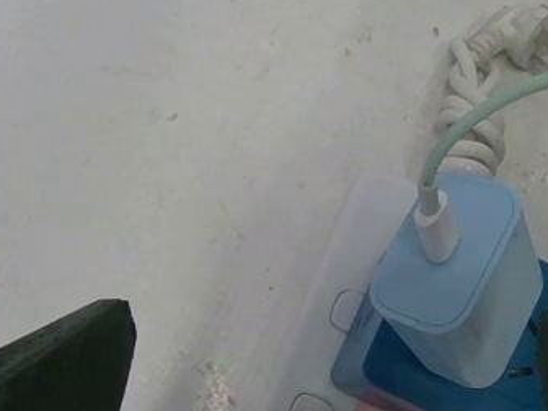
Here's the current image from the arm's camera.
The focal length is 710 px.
How far from the camera would you say the surface at <535, 33> is? [inches]
12.3
Depth-wise, which is further back, the surface at <160, 410> or the surface at <276, 72>?
surface at <276, 72>
What's the depth to the surface at <116, 119>? [inches]
12.4
For the surface at <542, 165> and the surface at <377, 245>, whose distance to the camera is larger?
surface at <542, 165>
What's the camera's distance to the surface at <234, 155>? [inches]
12.4
